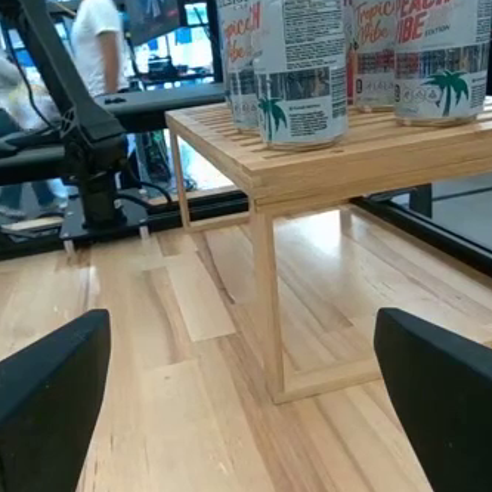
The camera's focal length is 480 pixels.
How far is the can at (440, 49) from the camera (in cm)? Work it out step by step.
Physical size ≈ 5.4 cm
Edge pixels: (397, 48), (487, 51)
Size in pixels = √((487 − 397)² + (51 − 48)²) = 90 px
Distance = focal length × physical size / size in pixels = 480 × 5.4 / 90 = 28.8 cm
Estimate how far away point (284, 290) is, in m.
0.488
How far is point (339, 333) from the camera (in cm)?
40.5
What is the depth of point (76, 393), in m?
0.084
